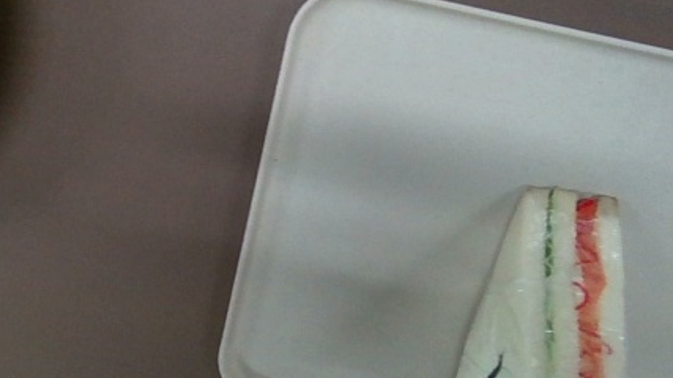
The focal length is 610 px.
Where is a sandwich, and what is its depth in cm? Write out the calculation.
Position in the image: (550, 334)
Edges: (465, 341), (622, 339)
Size in pixels = √((622 − 465)² + (341 − 339)²) = 157 px
Physical size ≈ 8.4 cm
Distance from the camera = focal length × physical size / size in pixels = 610 × 8.4 / 157 = 32.6 cm
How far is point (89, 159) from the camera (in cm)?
37.6
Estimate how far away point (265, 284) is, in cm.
37.9
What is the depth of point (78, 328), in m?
0.412
